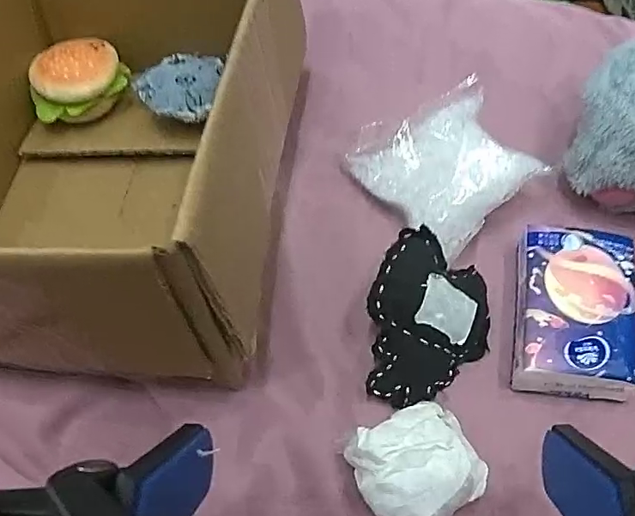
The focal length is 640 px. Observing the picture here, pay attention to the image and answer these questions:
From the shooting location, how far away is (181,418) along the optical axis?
0.24 m

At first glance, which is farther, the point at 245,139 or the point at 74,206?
the point at 74,206

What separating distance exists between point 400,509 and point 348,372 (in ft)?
0.21

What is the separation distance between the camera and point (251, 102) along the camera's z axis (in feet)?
0.75

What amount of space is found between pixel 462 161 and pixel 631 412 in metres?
0.13

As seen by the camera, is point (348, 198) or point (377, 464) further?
point (348, 198)

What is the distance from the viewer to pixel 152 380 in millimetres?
248

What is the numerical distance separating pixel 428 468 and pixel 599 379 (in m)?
0.08

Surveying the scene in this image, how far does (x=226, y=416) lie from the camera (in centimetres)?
23.8

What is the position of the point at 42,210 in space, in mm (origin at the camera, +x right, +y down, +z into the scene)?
(-139, -24, 302)

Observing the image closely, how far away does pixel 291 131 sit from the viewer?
0.32 meters

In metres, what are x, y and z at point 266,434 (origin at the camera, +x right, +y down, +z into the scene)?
(-0.020, 0.066, 0.234)

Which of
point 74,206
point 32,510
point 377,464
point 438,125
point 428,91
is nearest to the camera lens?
point 32,510

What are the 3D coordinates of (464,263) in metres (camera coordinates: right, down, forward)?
(0.064, 0.002, 0.273)

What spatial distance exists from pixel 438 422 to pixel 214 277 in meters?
0.09

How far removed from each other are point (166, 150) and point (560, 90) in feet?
0.69

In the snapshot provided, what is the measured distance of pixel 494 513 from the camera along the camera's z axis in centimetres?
21.4

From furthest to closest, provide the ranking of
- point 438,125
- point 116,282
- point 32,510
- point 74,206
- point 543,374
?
point 74,206 > point 438,125 > point 543,374 > point 116,282 > point 32,510

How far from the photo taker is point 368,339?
0.25 meters

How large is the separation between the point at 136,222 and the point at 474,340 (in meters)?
0.16

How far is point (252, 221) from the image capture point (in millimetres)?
230

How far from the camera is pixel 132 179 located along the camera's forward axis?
0.31 meters

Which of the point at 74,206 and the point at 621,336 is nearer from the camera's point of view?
the point at 621,336
